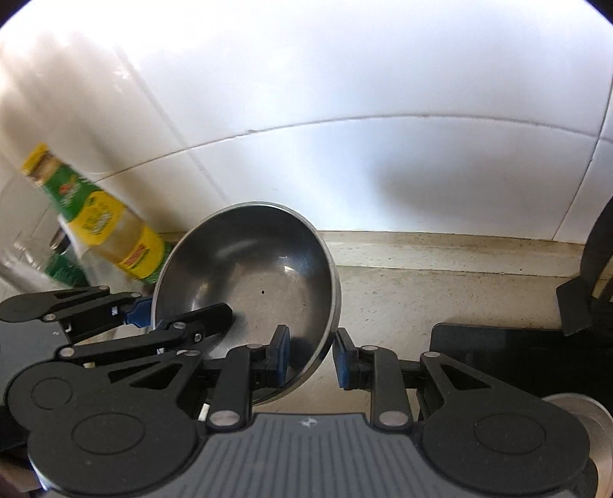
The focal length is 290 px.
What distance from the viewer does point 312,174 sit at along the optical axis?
0.747 ft

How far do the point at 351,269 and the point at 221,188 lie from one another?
159 mm

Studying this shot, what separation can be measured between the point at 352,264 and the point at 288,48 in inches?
8.62

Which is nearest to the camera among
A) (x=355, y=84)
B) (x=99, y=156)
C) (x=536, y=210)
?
(x=355, y=84)

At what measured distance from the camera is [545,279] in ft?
0.71

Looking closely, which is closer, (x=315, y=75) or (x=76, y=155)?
(x=315, y=75)

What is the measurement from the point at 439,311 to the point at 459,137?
0.528ft

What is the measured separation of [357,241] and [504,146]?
16.2cm

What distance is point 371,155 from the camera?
0.20 meters

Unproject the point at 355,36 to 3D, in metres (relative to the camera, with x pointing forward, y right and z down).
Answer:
(0.123, 0.026, -0.116)

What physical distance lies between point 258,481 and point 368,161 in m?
0.20

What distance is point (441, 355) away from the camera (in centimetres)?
8.5

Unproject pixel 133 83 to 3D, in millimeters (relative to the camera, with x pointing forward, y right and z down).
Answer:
(172, -139, -137)

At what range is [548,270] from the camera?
207 mm

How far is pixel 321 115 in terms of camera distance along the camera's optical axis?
0.18m

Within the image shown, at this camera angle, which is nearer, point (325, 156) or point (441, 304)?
point (325, 156)

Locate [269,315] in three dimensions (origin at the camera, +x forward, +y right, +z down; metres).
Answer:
(0.166, -0.022, 0.039)

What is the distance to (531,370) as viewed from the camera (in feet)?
0.59

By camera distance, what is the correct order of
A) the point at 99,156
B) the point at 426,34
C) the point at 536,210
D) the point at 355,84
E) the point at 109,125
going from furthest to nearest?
the point at 99,156 → the point at 109,125 → the point at 536,210 → the point at 355,84 → the point at 426,34

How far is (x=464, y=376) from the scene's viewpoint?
72 millimetres

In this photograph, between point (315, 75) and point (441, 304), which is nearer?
point (315, 75)

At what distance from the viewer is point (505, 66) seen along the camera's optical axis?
0.343ft

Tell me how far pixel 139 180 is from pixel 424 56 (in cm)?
30.8
